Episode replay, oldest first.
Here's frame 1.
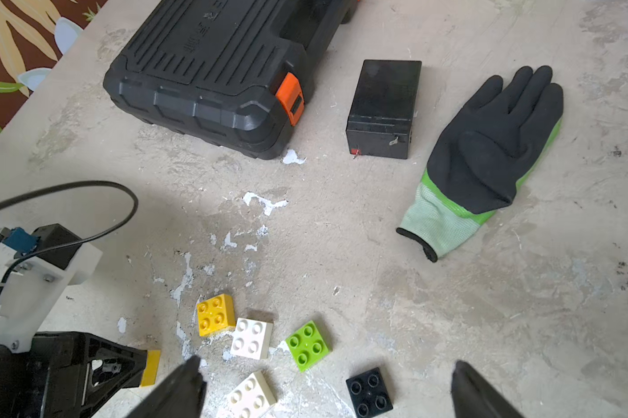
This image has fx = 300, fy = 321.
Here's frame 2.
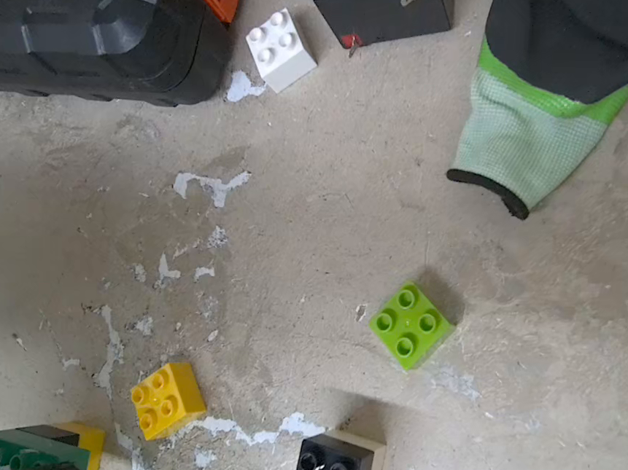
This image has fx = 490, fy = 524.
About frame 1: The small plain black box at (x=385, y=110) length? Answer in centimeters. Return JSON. {"answer_cm": 10.7}
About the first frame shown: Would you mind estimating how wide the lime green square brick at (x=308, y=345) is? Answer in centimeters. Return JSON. {"answer_cm": 3.3}
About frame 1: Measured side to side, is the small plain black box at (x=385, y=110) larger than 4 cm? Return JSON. {"answer": true}
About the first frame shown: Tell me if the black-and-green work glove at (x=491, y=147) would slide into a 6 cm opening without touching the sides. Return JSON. {"answer": false}
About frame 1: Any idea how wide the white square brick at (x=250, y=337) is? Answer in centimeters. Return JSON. {"answer_cm": 3.5}
